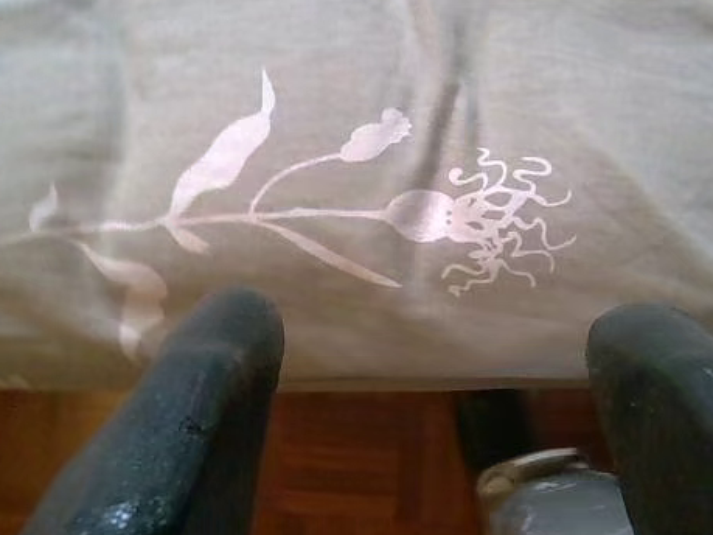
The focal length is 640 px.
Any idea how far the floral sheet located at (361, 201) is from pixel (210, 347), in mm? 164 mm
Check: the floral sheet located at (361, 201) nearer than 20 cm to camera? no
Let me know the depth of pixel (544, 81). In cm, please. 23.2 cm
